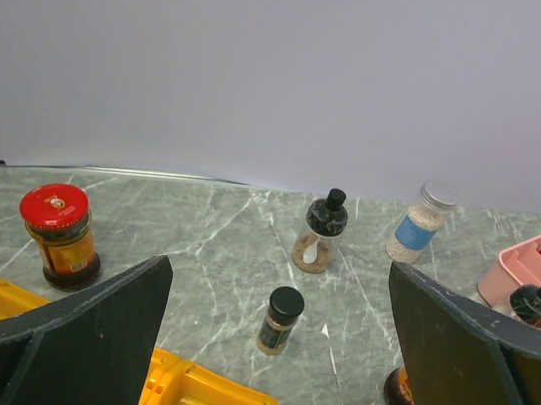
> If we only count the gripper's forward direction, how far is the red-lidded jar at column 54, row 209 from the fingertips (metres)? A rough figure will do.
0.19 metres
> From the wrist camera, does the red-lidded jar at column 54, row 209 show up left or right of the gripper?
left
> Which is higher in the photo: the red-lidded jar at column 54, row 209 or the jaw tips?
the red-lidded jar at column 54, row 209
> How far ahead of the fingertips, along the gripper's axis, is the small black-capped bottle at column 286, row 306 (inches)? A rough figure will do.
5 inches
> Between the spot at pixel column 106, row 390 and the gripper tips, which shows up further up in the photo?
the gripper tips
